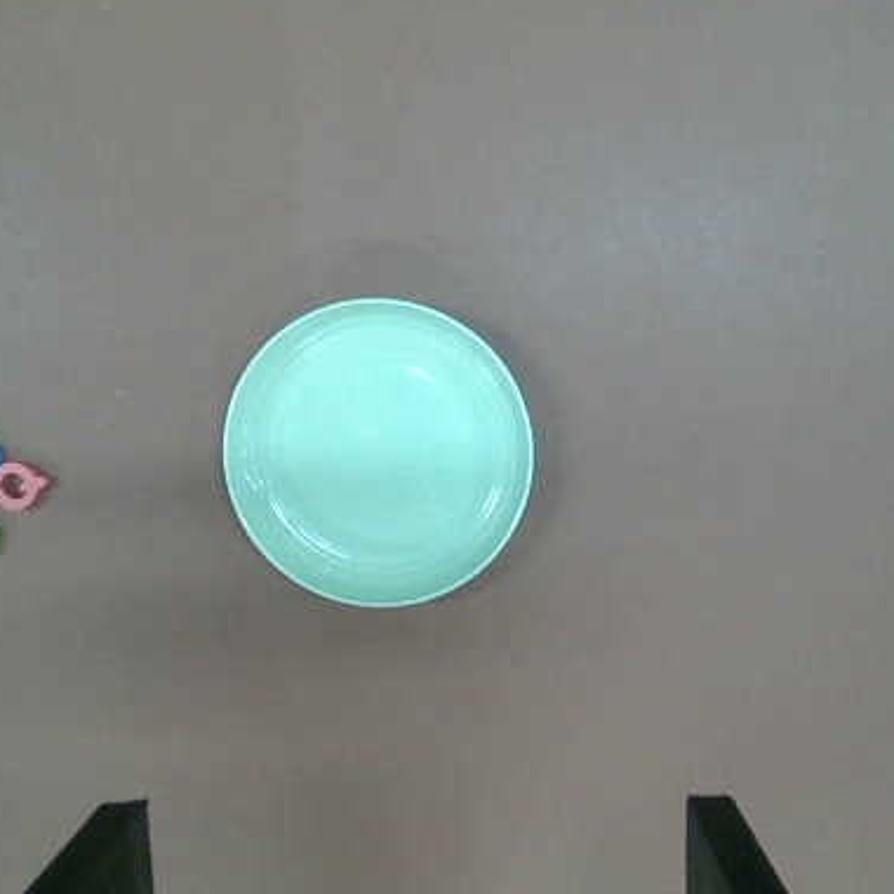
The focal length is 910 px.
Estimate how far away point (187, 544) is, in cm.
62.0
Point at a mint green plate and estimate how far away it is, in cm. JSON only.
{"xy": [375, 434], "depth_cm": 59.7}
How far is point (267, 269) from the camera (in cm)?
58.8
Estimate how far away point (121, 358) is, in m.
0.602
